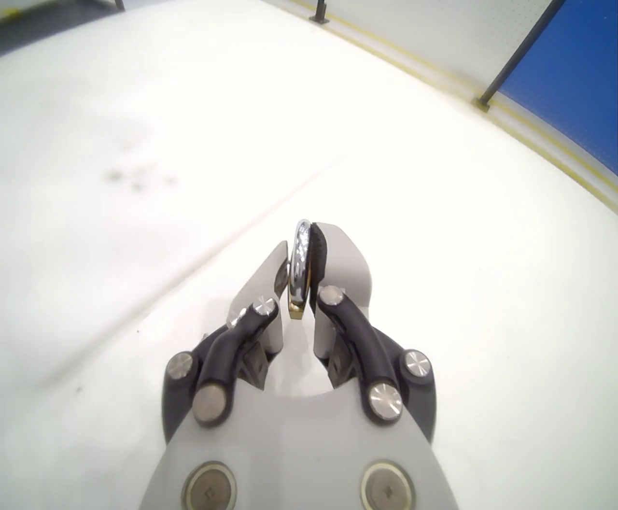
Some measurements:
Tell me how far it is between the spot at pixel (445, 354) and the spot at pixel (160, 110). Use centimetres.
Just about 33.5 centimetres.
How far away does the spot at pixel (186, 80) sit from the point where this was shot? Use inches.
10.1 inches from the camera.
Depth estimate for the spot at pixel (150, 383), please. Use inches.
I'd say 5.1 inches.
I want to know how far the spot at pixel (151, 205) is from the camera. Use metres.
Roughly 0.178 metres.
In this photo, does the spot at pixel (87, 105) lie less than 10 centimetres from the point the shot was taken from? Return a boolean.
false
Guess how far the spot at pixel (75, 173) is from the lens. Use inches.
Close to 7.0 inches.
